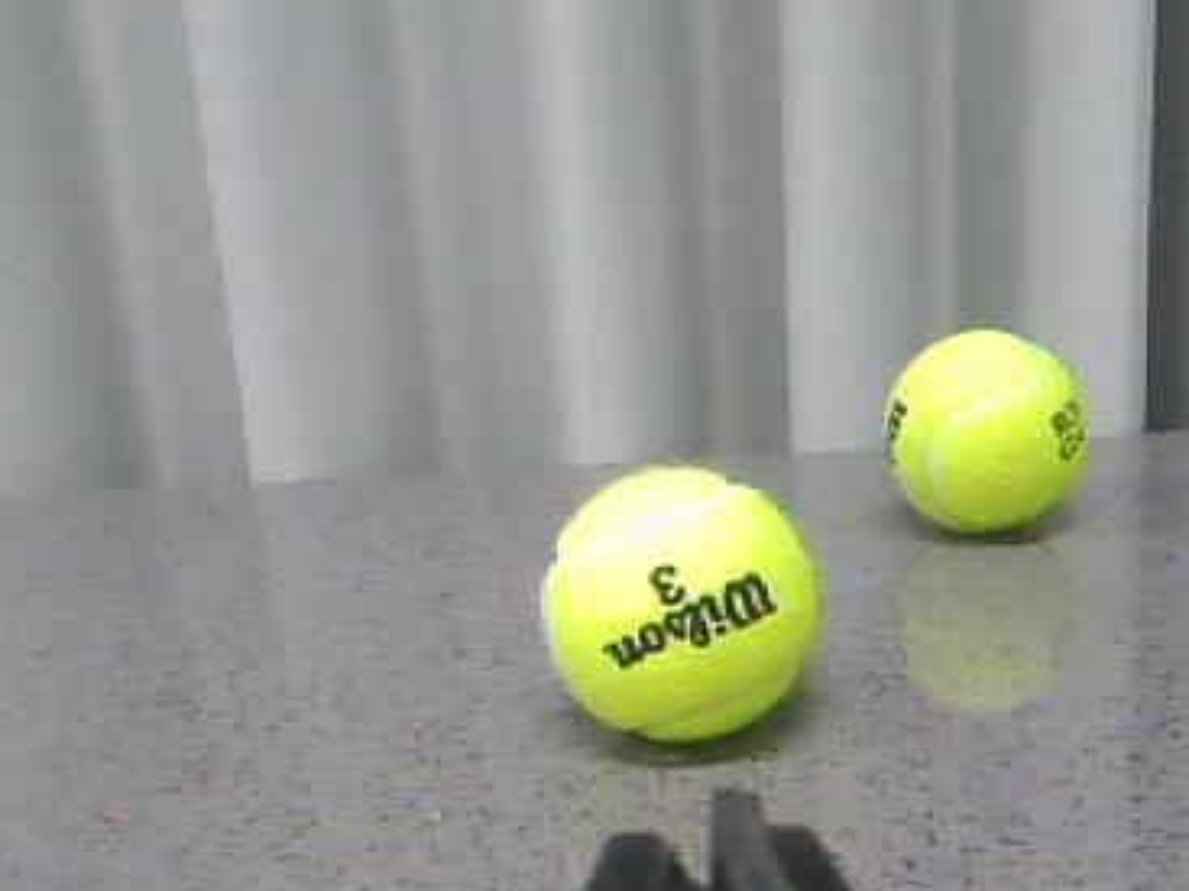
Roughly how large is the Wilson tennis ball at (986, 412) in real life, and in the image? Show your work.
True size ≈ 6.6 cm
Endpoints: (986, 332), (986, 529)
Size in pixels = 529 − 332 = 197 px
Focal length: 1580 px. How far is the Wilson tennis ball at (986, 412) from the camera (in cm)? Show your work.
Distance = focal length × true size ÷ size in pixels = 1580 × 6.6 ÷ 197 = 52.9 cm
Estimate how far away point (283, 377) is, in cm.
65.7
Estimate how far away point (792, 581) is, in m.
0.38
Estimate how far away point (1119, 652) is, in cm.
43.5
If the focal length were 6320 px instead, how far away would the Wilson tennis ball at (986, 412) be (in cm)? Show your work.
Distance = focal length × true size ÷ size in pixels = 6320 × 6.6 ÷ 197 = 211.7 cm
